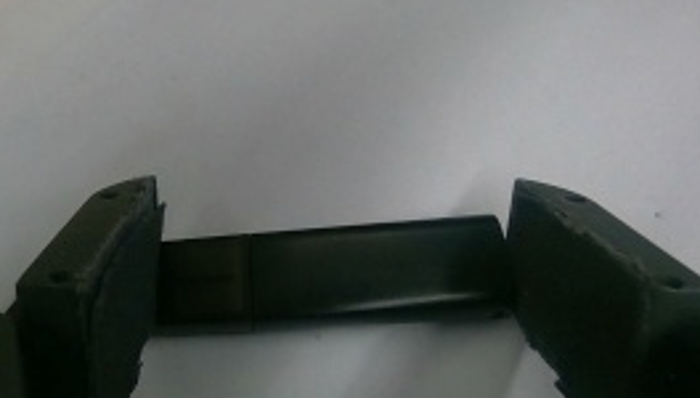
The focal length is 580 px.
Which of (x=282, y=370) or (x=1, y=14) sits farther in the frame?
(x=1, y=14)

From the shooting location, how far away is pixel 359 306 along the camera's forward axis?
8.5 centimetres

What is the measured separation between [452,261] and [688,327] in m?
0.031

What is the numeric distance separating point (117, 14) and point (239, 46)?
3.1 cm

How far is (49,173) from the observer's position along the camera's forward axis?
0.364 feet

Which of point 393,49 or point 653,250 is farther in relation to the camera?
point 393,49

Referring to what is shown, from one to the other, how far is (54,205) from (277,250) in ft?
0.172

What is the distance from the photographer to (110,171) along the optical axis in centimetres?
11.3

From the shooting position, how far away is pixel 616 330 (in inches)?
2.82

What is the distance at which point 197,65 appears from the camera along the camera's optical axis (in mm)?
128

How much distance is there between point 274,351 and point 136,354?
0.029 meters

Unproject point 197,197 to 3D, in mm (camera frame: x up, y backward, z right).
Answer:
(0, -113, -31)

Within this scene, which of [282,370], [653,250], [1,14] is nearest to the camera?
[653,250]

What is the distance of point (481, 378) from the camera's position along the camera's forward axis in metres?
0.104

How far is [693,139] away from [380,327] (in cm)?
8.3

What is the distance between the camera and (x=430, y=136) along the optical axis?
0.413ft

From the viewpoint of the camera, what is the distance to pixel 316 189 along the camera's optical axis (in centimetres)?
11.7

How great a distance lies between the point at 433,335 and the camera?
0.345ft

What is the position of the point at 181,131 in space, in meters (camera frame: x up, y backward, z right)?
(0.014, -0.119, -0.036)

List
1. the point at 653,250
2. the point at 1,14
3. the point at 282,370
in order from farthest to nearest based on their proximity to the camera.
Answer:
the point at 1,14 → the point at 282,370 → the point at 653,250

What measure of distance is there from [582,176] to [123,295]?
95mm

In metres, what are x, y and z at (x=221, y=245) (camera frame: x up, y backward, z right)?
(-0.007, -0.086, -0.020)
